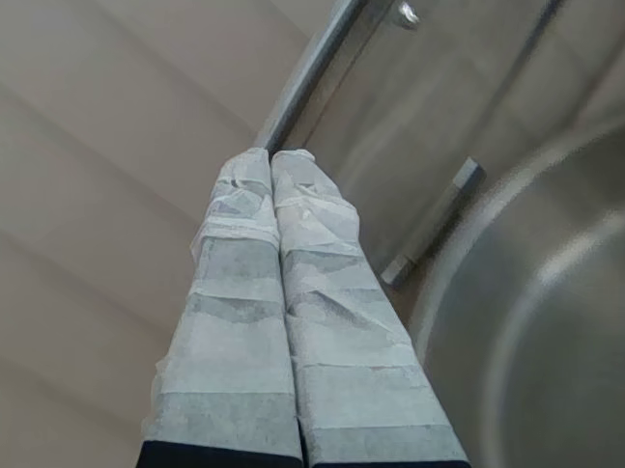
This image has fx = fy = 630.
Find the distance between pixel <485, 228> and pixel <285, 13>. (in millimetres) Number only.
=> 194
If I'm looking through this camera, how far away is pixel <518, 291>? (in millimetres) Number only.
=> 425
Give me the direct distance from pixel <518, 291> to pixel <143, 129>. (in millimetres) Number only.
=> 264
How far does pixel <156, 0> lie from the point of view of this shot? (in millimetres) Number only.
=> 387
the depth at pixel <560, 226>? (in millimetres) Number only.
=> 423
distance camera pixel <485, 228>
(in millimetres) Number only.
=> 415
